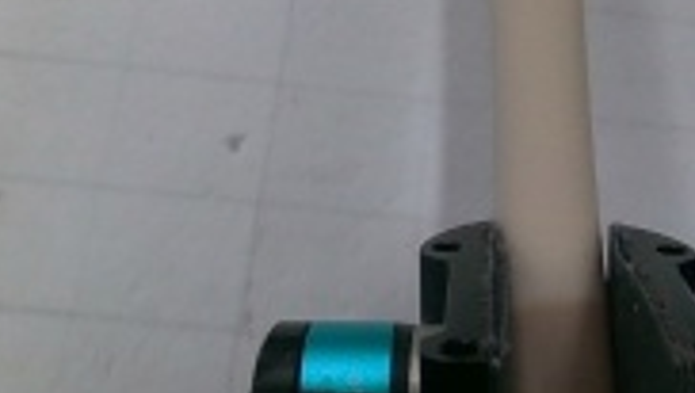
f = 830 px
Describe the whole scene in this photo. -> A black gripper is over a pale surface marked with a faint grid of lines and a small dark spot. A long, smooth beige object runs up between its two jaws to the top of the view. A shiny teal and black cylindrical part sits beside the left jaw.
Let me know whether the point @ (532, 158) is farther from the camera than 9 in. (yes/no) -> no
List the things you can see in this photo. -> Two black gripper jaws, a long beige object, a teal and black cylindrical part, and a pale surface with grid lines are in view.
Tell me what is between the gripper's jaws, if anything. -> A long, smooth beige object
please estimate depth for pixel (150, 82)
Report lengths in inches. -> roughly 5.3 in
What distance separates pixel (452, 158) from the point @ (532, 158)? Report lengths in inches. -> roughly 1.3 in
Who is nearer to the camera, pixel (131, 51) or pixel (528, 162)? -> pixel (528, 162)
